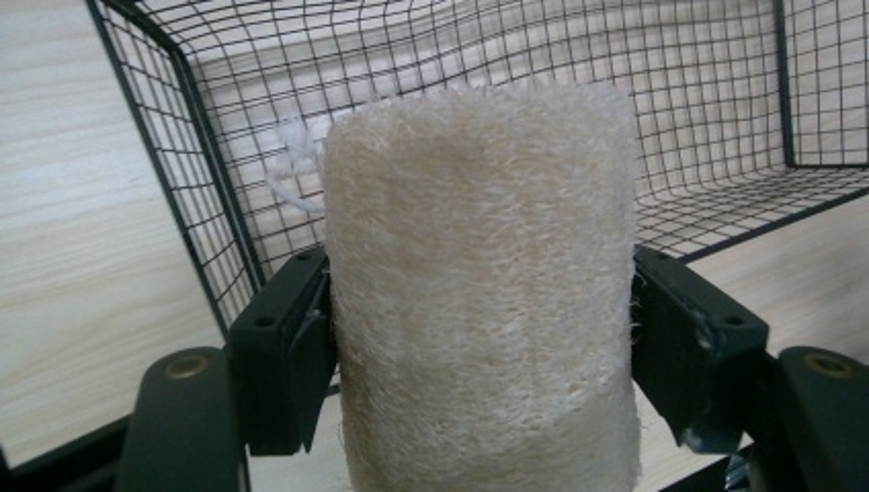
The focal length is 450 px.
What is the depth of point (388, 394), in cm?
7.4
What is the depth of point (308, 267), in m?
0.09
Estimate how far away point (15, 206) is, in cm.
19.5
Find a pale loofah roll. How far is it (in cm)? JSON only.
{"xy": [478, 179], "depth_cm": 6.3}
